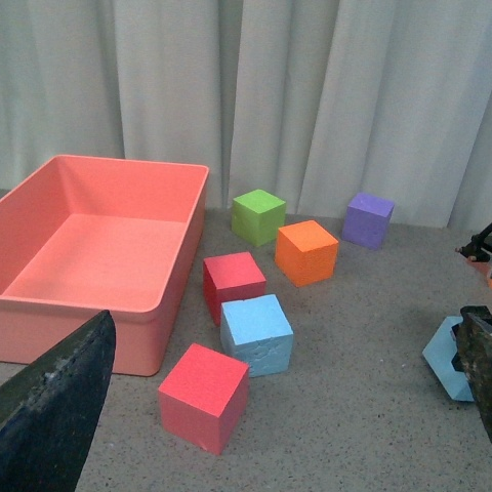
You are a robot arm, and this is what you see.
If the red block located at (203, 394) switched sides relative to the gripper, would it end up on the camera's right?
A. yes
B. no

A. yes

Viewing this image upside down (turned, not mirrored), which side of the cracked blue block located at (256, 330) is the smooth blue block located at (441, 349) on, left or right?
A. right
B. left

B. left

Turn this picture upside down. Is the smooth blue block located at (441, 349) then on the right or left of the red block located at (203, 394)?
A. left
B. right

A. left

